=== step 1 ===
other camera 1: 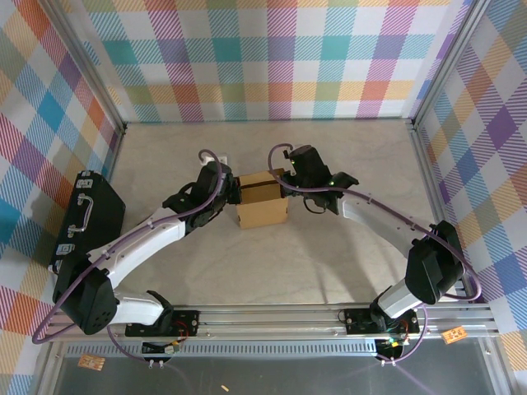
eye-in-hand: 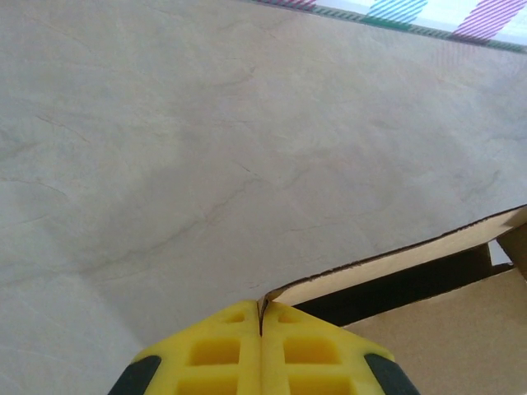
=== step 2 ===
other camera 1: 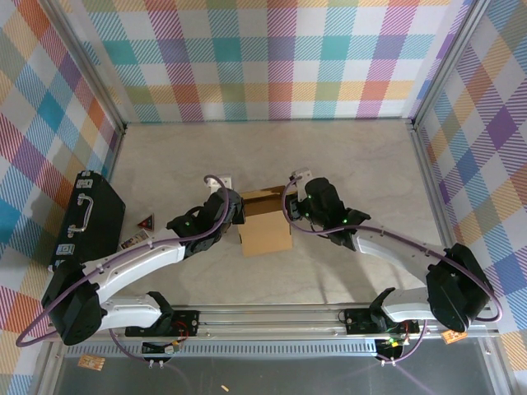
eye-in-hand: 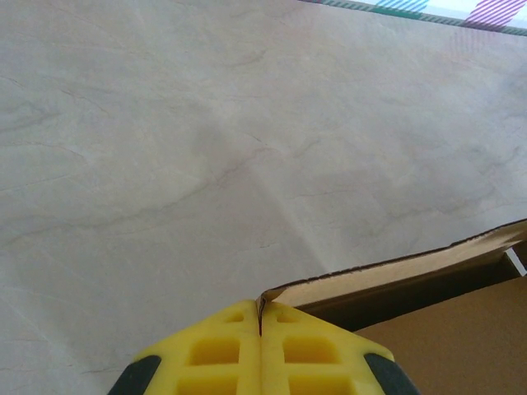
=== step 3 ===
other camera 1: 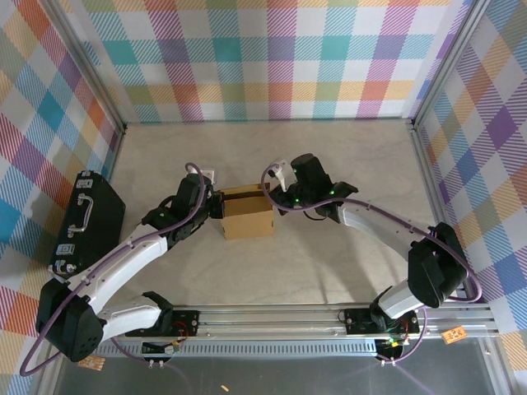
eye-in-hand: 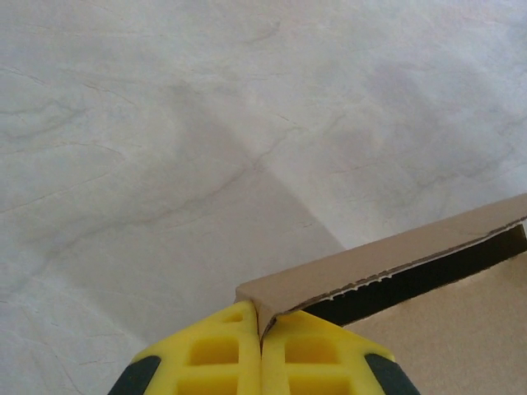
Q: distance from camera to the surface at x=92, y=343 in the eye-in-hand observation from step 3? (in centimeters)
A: Roughly 22.6 cm.
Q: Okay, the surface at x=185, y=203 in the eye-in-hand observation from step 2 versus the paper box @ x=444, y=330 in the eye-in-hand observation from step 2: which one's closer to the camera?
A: That's the paper box @ x=444, y=330 in the eye-in-hand observation from step 2.
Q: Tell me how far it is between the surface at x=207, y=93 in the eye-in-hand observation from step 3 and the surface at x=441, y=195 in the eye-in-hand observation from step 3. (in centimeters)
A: About 26.4 cm, straight-line.
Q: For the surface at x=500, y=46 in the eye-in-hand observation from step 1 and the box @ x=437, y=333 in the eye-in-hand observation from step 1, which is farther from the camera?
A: That would be the surface at x=500, y=46 in the eye-in-hand observation from step 1.
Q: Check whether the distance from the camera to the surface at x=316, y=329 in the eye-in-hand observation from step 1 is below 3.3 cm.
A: no
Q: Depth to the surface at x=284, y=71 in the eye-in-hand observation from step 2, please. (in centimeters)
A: Around 38.9 cm.
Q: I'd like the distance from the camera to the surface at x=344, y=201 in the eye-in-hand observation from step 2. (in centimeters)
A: Roughly 31.9 cm.
